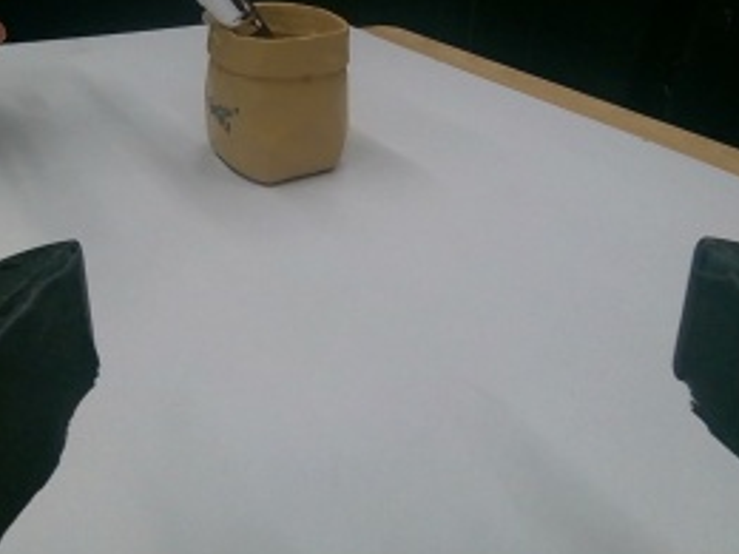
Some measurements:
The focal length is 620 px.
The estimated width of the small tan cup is 2.9 inches.
